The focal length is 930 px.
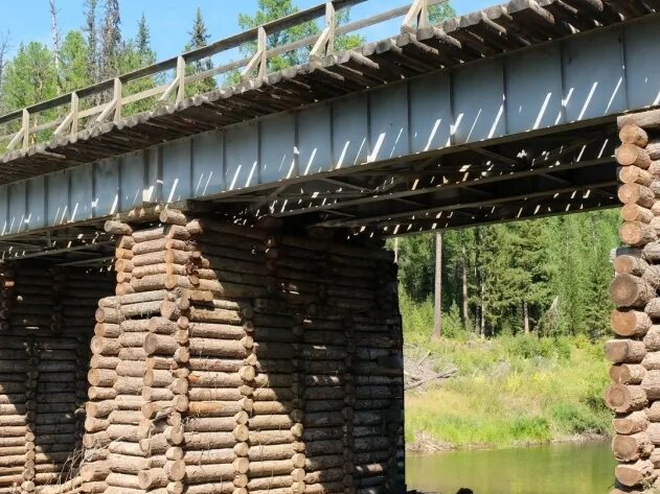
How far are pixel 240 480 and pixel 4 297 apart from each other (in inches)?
510

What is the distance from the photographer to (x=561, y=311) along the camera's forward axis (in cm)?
7611

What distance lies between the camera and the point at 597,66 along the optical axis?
1473 centimetres

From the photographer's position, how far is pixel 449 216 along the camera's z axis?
78.5ft

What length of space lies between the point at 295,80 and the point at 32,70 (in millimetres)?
62641

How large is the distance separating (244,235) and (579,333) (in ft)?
185

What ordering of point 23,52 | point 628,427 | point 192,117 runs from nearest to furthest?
point 628,427
point 192,117
point 23,52

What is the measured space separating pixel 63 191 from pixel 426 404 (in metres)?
33.8

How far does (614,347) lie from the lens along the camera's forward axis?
12987mm

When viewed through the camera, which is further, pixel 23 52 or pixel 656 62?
pixel 23 52

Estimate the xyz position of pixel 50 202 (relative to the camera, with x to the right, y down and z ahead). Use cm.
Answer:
(-740, -119, 2425)

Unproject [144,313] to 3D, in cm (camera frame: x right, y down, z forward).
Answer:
(-411, 148, 2045)

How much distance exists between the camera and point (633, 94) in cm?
1424

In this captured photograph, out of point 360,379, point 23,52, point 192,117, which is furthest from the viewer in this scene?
point 23,52

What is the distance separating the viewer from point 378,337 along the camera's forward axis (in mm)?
25469

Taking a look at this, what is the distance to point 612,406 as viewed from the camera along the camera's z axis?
1304 centimetres

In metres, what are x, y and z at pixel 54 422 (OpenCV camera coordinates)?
(-9.37, 5.99, 31.24)

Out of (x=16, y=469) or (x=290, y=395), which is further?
(x=16, y=469)

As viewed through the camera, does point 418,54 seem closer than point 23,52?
Yes

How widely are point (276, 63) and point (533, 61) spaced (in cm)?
3622

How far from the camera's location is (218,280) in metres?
21.1

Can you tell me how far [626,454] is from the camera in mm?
12663

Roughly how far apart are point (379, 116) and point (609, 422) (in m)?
43.6
